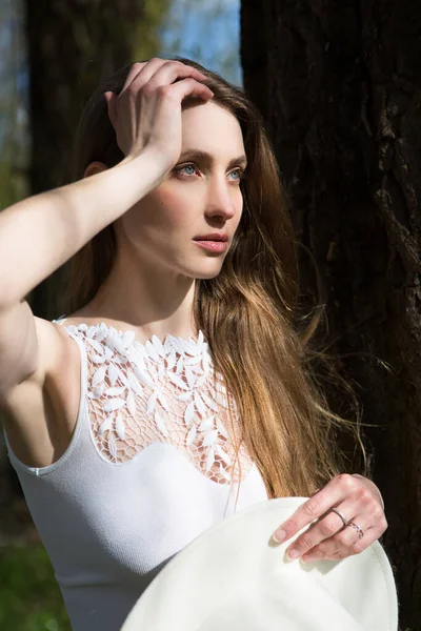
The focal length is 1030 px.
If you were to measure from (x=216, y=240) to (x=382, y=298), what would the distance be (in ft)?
2.12

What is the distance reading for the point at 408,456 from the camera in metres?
2.59

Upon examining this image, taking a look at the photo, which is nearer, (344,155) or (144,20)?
(344,155)

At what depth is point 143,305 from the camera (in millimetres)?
2219

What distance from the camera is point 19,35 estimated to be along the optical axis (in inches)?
232

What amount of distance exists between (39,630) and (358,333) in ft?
8.68

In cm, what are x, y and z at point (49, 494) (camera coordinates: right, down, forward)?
(-31, 35, 202)

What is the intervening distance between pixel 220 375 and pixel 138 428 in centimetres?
31

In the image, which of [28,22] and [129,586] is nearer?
[129,586]

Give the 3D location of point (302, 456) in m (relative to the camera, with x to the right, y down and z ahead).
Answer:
(0.21, 0.33, 2.37)

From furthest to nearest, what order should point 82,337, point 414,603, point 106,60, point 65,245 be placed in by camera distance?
1. point 106,60
2. point 414,603
3. point 82,337
4. point 65,245

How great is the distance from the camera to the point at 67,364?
2.01 meters

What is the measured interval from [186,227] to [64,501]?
23.5 inches

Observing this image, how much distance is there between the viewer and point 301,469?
7.67ft

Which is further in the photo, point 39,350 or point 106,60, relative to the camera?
point 106,60

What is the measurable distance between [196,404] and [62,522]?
1.25ft

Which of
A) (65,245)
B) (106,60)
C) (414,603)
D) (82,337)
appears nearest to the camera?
(65,245)

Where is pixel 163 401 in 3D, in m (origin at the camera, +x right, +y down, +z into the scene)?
(-0.10, 0.18, 2.14)

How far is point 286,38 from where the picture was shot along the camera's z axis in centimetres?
281

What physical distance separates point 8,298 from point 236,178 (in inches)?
29.4

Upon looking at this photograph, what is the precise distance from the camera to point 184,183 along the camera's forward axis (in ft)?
6.89

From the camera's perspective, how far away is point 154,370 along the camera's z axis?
2.18 meters

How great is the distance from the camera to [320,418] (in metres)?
2.67
